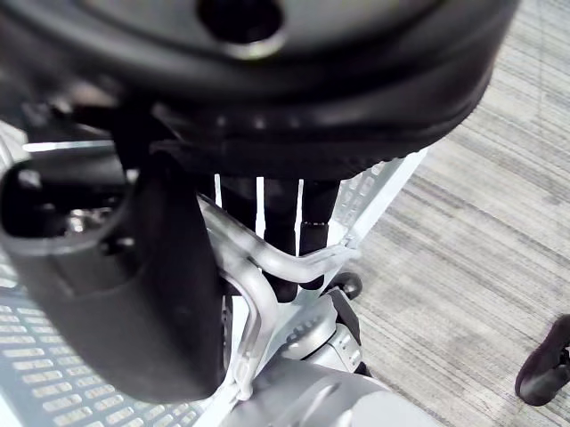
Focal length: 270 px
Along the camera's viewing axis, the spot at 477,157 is 61 cm out.
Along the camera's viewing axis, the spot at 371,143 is 6 cm out.
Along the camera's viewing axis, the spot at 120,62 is 4 cm out.
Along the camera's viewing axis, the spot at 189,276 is 6 cm out.
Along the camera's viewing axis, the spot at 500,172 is 60 cm out.
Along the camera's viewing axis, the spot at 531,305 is 56 cm out.
